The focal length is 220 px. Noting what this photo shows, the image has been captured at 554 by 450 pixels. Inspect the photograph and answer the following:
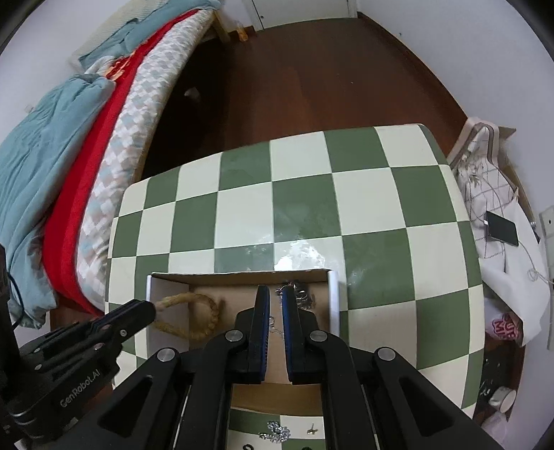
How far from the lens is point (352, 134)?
265 mm

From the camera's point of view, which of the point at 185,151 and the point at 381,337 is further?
the point at 185,151

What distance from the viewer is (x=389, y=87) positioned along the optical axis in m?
0.82

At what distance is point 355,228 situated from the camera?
0.739ft

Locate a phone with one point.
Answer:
(502,229)

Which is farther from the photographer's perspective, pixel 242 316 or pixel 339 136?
pixel 339 136

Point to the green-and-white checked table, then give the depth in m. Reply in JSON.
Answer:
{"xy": [312, 208], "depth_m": 0.244}

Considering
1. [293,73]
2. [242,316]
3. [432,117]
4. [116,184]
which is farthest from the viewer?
[293,73]

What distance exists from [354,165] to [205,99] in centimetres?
117.3

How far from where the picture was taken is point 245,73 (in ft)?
3.57

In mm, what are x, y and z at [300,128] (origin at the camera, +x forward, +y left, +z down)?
(835, -97, -394)

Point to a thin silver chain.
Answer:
[272, 324]

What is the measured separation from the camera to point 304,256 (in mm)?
229

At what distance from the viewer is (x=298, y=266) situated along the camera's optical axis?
0.23 meters

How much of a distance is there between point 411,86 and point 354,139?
1.00 metres

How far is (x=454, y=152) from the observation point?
0.44m

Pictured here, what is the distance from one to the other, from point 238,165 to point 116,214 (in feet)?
0.86

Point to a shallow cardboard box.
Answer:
(241, 278)

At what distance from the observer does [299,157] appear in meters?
0.27

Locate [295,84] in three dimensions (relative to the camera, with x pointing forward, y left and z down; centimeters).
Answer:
(94.8, -9.3, -71.5)

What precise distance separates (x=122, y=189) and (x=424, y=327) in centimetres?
57.6
